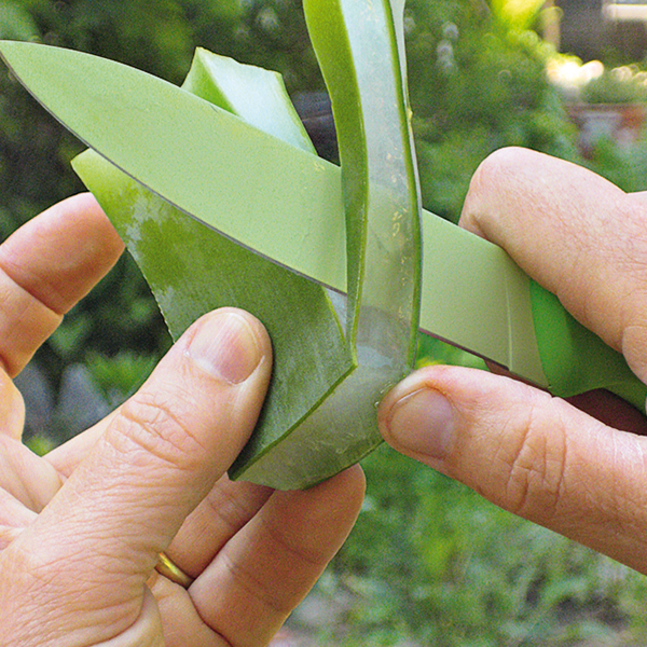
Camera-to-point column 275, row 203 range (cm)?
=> 15.3 centimeters
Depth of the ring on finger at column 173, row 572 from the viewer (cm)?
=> 21.7 centimeters
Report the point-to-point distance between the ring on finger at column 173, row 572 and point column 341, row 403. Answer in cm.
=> 8.2 centimeters
